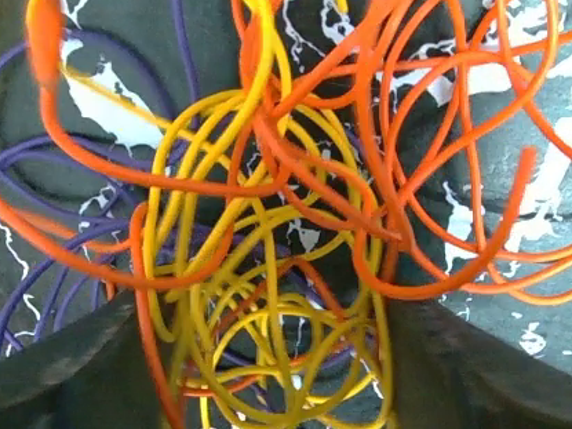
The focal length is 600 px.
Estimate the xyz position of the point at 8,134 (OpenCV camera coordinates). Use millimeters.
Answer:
(-69, -20, 149)

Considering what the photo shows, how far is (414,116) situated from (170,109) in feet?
0.182

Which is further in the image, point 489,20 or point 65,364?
point 489,20

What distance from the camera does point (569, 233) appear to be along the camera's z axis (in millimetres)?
137

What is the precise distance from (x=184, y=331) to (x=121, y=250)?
0.066 meters

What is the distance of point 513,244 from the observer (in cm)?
14.0

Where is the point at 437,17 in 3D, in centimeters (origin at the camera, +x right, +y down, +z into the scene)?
(3.1, -4.0, 11.9)

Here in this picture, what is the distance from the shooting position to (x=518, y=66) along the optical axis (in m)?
0.120

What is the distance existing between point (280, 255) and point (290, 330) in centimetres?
2.4

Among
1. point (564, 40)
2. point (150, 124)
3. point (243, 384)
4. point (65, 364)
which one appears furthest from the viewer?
point (243, 384)

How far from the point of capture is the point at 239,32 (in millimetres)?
126

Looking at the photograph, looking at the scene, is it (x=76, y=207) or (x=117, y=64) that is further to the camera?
(x=76, y=207)

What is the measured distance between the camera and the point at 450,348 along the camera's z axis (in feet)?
0.297

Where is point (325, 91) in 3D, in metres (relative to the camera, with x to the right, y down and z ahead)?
(0.009, -0.026, 0.128)

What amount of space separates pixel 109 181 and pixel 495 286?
0.099 m

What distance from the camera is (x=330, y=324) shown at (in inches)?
5.82

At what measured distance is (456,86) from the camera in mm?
124

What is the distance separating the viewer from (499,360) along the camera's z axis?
84 millimetres

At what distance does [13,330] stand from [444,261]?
0.423 feet

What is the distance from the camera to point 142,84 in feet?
0.447

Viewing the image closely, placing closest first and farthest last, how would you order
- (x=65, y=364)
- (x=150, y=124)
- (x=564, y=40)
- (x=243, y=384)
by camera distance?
(x=65, y=364)
(x=564, y=40)
(x=150, y=124)
(x=243, y=384)

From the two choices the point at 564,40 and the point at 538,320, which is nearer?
the point at 564,40

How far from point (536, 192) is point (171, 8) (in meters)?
0.090
